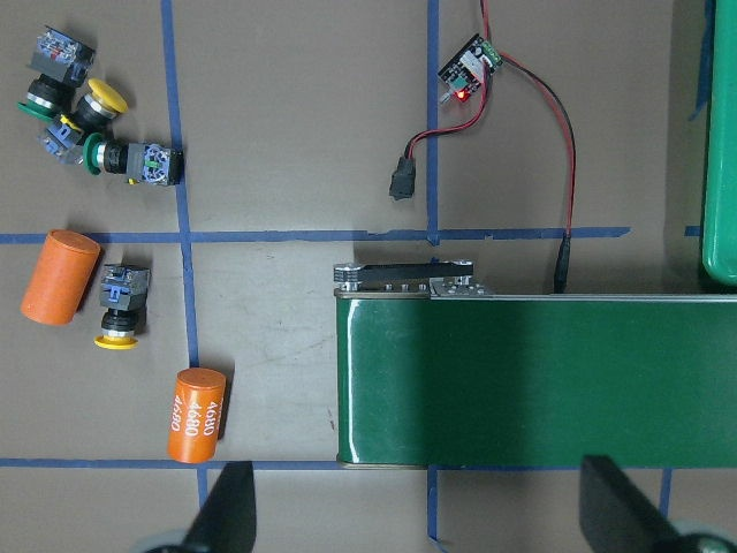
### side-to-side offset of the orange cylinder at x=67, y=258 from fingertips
Left by 29.3cm

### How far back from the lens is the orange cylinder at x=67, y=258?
48.7cm

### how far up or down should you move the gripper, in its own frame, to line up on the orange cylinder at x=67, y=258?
Up by 3.8cm

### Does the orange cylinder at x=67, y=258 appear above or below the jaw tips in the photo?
Above

